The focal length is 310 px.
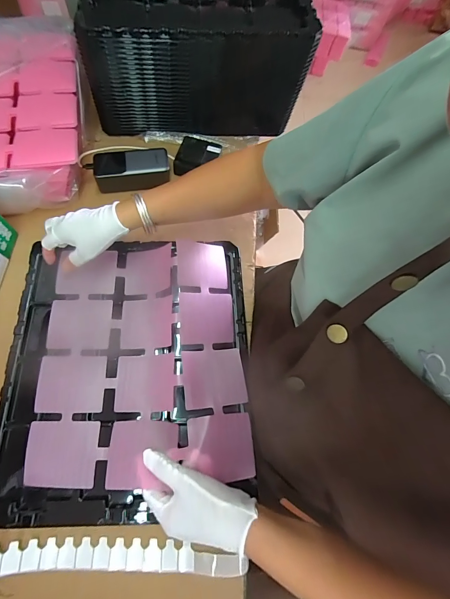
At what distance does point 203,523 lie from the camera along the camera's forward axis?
1.098 ft

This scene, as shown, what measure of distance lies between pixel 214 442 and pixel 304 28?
600 millimetres

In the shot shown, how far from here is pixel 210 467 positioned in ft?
1.304

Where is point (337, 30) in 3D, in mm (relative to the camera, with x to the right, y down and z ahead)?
(665, -1616, 1711)

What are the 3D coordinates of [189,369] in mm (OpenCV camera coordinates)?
(-52, 90, 427)

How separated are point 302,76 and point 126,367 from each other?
21.74 inches

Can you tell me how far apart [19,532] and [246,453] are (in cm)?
28.6

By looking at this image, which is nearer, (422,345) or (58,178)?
(422,345)

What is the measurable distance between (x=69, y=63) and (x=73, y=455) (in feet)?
2.101

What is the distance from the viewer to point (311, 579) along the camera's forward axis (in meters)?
0.326

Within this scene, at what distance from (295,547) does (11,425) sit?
355mm

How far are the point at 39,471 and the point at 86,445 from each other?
0.060m

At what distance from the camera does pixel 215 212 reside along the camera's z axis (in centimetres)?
44.3

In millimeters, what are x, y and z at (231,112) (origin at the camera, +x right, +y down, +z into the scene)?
(10, -358, 544)

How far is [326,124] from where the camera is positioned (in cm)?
31.8

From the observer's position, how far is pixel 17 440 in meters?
0.394

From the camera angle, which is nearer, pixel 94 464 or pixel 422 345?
pixel 422 345

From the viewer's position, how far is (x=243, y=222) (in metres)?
0.546

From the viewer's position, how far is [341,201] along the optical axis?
0.886ft

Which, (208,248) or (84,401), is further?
(208,248)

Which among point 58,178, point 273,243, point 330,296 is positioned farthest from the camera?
point 273,243

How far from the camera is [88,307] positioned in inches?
17.71

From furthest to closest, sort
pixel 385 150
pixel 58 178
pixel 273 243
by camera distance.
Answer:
pixel 273 243, pixel 58 178, pixel 385 150
